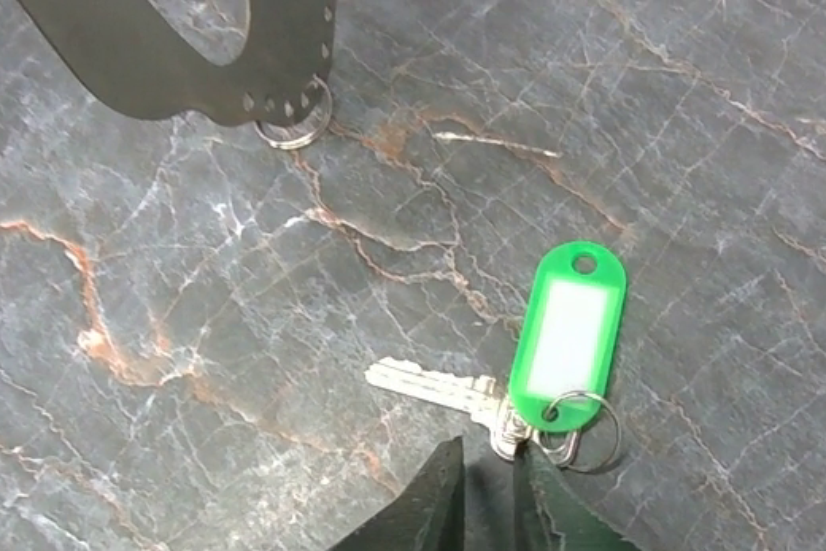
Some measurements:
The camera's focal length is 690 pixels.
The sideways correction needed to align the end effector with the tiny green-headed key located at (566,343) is 0.7 inches right.
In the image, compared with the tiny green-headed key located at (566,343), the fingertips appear lower.
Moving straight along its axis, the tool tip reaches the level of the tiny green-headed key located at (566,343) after 1.0 inches.
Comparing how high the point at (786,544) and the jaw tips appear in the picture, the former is lower.
